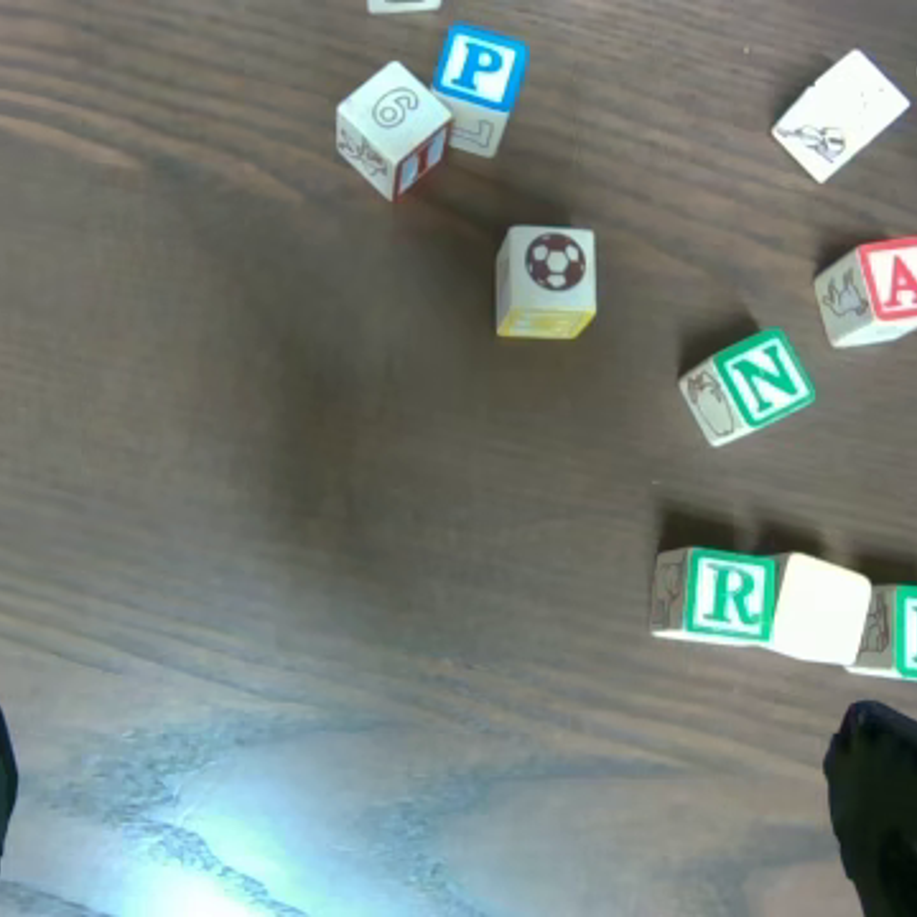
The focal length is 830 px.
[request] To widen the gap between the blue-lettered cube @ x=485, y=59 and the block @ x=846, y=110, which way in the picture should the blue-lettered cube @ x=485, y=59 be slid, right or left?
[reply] left
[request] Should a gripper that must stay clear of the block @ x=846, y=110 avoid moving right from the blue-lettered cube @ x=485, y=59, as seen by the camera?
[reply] yes
